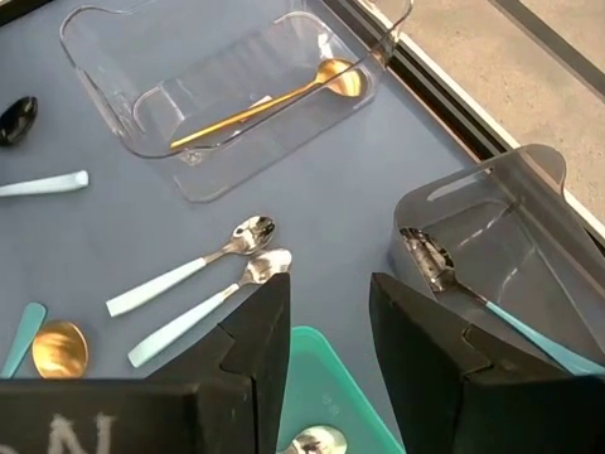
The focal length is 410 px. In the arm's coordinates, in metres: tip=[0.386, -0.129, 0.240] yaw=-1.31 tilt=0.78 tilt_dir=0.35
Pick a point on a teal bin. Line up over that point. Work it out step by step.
Teal bin: at (323, 401)
Where the gripper would land: (338, 359)
Gap right in the image ≈ -0.013 m
Gap up in the image ≈ -0.026 m
Image right, in the arm's axes = (cos(yaw), sin(yaw)) = (cos(-1.31), sin(-1.31)) = (0.258, -0.966)
Image up, in the arm's axes = (-sin(yaw), cos(yaw)) = (0.966, 0.258)
Move = gap right × image right + gap up × image up = -0.013 × (0.258, -0.966) + (-0.026) × (0.966, 0.258) = (-0.028, 0.006) m
Target = tip + move = (0.386, -0.129) + (-0.028, 0.006) = (0.358, -0.123) m
Distance to move = √((-0.028)² + 0.006²) = 0.029 m
Lined up before the move (within 0.02 m)? 0.029 ≥ 0.02, so no
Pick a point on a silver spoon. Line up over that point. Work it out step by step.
Silver spoon: at (253, 233)
Where the gripper would land: (338, 359)
Gap right in the image ≈ -0.071 m
Gap up in the image ≈ 0.109 m
Image right, in the arm's axes = (cos(yaw), sin(yaw)) = (cos(-1.31), sin(-1.31)) = (0.258, -0.966)
Image up, in the arm's axes = (-sin(yaw), cos(yaw)) = (0.966, 0.258)
Move = gap right × image right + gap up × image up = -0.071 × (0.258, -0.966) + 0.109 × (0.966, 0.258) = (0.087, 0.097) m
Target = tip + move = (0.386, -0.129) + (0.087, 0.097) = (0.473, -0.032) m
Distance to move = √(0.087² + 0.097²) = 0.130 m
Lined up before the move (within 0.02 m)? 0.130 ≥ 0.02, so no
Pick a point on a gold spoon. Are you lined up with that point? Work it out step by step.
Gold spoon: at (59, 348)
Where the gripper would land: (338, 359)
Gap right in the image ≈ -0.219 m
Gap up in the image ≈ 0.010 m
Image right, in the arm's axes = (cos(yaw), sin(yaw)) = (cos(-1.31), sin(-1.31)) = (0.258, -0.966)
Image up, in the arm's axes = (-sin(yaw), cos(yaw)) = (0.966, 0.258)
Move = gap right × image right + gap up × image up = -0.219 × (0.258, -0.966) + 0.010 × (0.966, 0.258) = (-0.047, 0.214) m
Target = tip + move = (0.386, -0.129) + (-0.047, 0.214) = (0.339, 0.085) m
Distance to move = √((-0.047)² + 0.214²) = 0.219 m
Lined up (within 0.02 m)? 0.219 ≥ 0.02, so no
